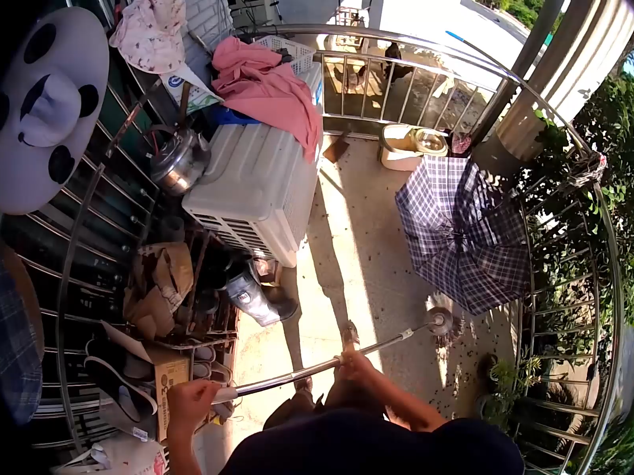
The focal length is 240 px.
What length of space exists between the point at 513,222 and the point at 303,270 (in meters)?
1.365

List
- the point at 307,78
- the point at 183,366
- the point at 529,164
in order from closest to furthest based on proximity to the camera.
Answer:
1. the point at 183,366
2. the point at 307,78
3. the point at 529,164

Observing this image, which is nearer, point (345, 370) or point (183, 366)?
point (345, 370)

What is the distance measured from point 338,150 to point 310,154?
0.670 m

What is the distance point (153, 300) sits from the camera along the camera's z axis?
626 millimetres

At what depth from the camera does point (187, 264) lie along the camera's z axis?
75.3cm

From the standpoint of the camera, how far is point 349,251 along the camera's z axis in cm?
132.0

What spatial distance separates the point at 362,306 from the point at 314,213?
57.9 centimetres

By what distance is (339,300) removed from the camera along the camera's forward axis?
1.218m

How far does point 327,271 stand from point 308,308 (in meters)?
0.219

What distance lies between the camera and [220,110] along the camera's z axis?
0.821 metres

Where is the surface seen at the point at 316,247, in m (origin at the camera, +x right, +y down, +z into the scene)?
(-0.006, 0.055, 1.314)

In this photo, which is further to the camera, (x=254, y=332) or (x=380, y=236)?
(x=380, y=236)

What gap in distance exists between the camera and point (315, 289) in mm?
1243

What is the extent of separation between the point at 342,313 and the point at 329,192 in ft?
2.315

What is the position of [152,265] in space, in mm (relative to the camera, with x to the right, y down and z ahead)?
(-543, 90, 663)

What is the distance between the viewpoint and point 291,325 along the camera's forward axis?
1.163 metres

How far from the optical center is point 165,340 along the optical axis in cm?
71.0

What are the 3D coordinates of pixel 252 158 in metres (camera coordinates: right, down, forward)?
(-0.218, -0.262, 0.767)

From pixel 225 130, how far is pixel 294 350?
104.2 centimetres

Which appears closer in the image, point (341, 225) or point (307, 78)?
point (307, 78)

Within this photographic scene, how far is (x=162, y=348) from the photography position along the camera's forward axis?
0.605m

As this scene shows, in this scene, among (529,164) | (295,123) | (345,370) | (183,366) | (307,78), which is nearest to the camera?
(345,370)
